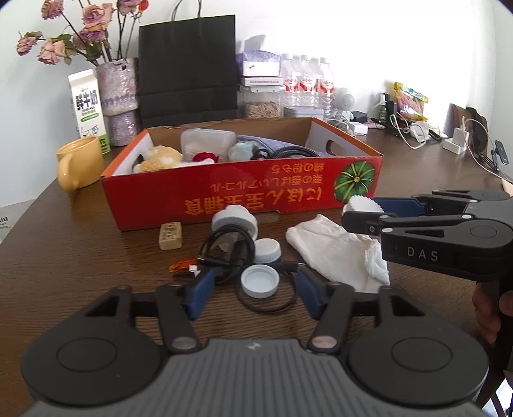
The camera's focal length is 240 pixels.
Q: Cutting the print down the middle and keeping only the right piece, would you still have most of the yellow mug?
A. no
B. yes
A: A
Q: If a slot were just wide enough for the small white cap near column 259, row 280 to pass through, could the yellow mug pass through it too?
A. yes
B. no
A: B
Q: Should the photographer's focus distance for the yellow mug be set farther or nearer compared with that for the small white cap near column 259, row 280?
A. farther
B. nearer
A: A
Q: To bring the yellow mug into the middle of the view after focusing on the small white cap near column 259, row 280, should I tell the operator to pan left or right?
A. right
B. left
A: B
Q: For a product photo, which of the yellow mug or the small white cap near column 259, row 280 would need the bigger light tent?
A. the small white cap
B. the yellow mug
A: B
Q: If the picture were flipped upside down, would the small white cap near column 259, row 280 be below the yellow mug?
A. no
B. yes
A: A
